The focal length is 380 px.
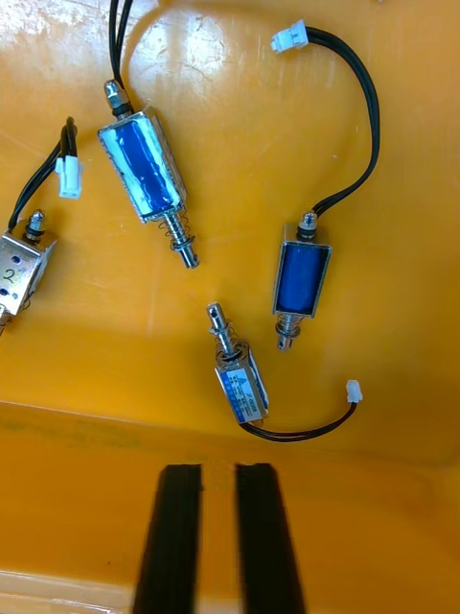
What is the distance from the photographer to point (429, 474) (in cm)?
18.1

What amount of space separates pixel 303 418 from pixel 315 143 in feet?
0.387

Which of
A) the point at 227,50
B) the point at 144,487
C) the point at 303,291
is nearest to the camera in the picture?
the point at 227,50

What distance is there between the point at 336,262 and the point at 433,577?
125mm

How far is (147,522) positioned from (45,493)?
0.137ft

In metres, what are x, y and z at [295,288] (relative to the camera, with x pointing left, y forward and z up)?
(-0.025, 0.128, 0.003)

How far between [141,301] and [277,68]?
0.303 ft

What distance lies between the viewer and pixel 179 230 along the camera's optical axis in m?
0.126

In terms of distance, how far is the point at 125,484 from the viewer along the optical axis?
155 millimetres

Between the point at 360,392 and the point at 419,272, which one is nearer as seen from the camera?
the point at 419,272

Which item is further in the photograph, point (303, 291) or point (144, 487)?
point (144, 487)

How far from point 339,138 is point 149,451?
5.81 inches

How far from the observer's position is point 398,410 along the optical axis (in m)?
0.168

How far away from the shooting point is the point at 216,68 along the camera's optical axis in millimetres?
110

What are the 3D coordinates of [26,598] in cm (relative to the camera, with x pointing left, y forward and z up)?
(6.7, 12.8, -10.3)

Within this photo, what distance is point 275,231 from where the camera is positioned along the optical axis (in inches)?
5.21

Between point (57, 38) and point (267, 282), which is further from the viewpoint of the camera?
point (267, 282)

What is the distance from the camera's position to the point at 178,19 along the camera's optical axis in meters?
0.105

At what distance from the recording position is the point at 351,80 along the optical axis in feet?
0.359

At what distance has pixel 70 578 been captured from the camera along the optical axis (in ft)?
0.412

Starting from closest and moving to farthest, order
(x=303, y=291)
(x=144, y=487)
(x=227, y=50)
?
(x=227, y=50)
(x=303, y=291)
(x=144, y=487)

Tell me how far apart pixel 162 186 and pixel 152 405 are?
0.103 m

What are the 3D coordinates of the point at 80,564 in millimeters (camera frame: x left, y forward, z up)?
(49, 129, -92)
